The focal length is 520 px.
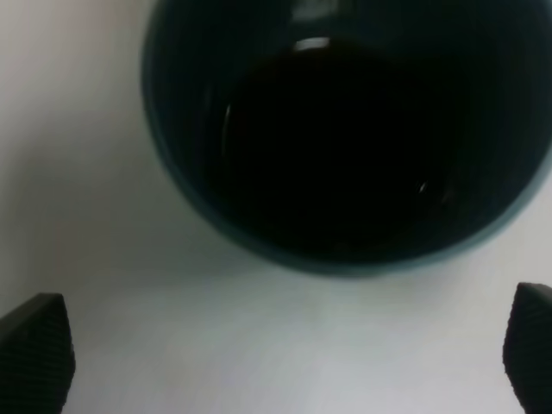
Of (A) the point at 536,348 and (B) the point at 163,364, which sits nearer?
(A) the point at 536,348

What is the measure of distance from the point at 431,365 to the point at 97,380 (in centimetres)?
12.7

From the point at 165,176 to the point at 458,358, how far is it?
13.5cm

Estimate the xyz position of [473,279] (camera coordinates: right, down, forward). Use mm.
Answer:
(77, 28, 208)

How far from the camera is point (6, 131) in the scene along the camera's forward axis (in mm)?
214

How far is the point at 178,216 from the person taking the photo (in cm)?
21.1

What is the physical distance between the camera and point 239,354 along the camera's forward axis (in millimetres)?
203

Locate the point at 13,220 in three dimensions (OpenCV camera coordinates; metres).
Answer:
(-0.104, 0.005, 0.209)

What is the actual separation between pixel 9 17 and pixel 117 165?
7.9 cm

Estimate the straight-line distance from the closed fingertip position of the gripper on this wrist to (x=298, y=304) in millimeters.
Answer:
86

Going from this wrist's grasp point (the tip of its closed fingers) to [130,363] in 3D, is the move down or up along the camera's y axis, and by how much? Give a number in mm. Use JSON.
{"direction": "down", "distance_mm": 29}

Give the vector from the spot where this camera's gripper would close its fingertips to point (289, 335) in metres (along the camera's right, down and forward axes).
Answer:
(0.002, 0.020, 0.084)

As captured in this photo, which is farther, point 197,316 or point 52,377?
point 197,316

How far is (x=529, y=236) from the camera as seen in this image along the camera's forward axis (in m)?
0.21

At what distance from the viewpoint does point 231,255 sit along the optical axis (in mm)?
208

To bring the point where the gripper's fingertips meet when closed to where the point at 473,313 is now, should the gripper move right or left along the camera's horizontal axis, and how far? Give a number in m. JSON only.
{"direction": "right", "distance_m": 0.074}

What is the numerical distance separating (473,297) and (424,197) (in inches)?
1.74

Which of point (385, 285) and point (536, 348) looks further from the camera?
point (385, 285)

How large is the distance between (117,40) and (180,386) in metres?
0.14

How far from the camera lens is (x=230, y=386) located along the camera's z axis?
0.659ft

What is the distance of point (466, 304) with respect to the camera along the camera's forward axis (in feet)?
0.68

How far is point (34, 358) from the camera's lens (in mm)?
102

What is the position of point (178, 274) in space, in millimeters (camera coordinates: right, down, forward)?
(-39, 26, 207)

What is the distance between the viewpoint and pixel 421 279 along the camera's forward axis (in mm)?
208

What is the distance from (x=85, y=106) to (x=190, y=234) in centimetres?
6.8
